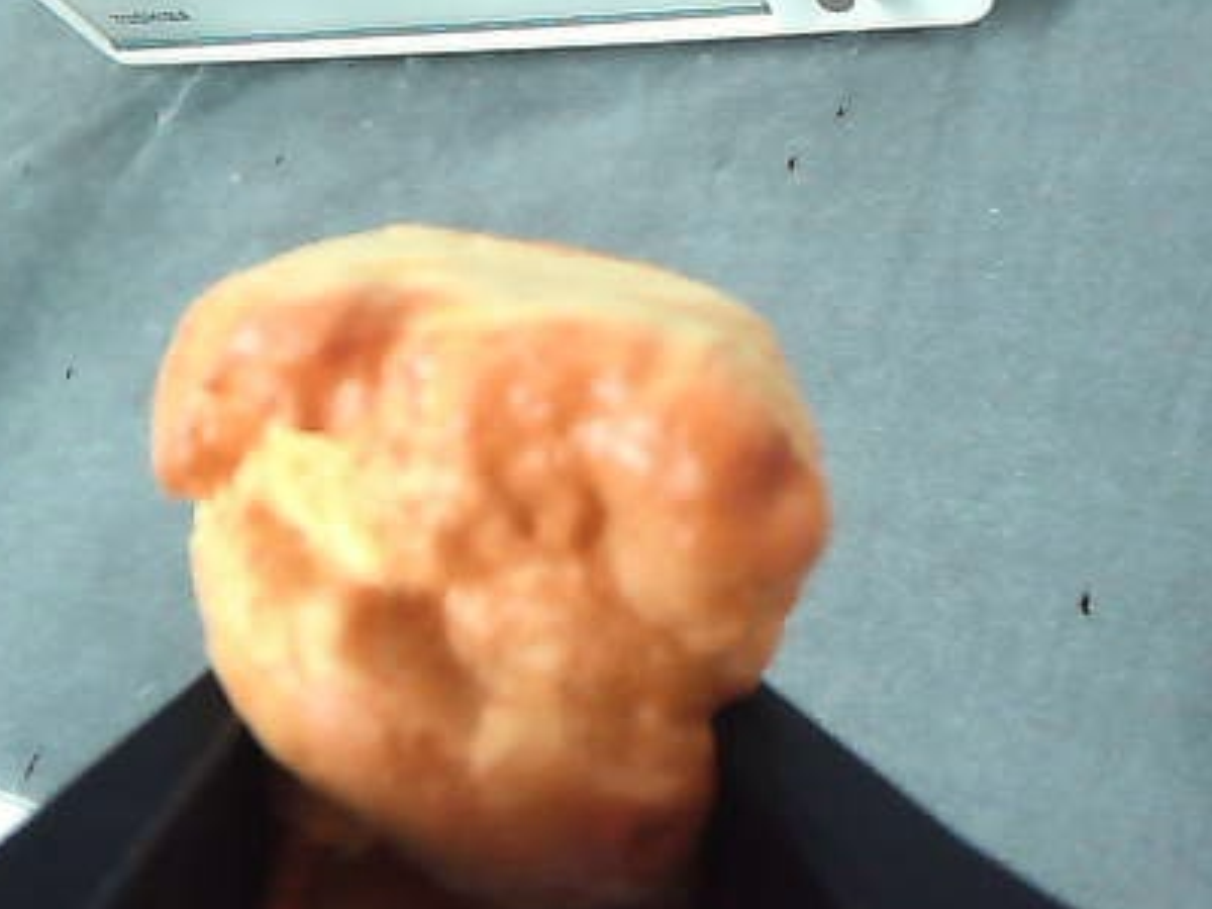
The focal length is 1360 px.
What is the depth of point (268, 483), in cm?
9.3
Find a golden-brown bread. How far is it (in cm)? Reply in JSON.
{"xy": [501, 477], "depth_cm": 8.9}
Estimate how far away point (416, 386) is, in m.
0.091
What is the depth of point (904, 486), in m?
0.377
